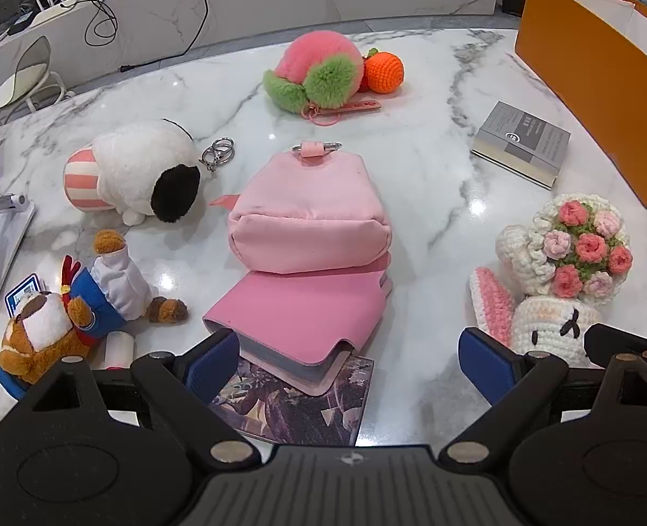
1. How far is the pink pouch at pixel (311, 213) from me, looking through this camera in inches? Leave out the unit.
8.4
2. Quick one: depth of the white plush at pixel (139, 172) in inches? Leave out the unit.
10.1
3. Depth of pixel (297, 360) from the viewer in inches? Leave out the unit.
7.3
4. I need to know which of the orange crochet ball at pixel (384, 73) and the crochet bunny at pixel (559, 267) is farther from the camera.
orange crochet ball
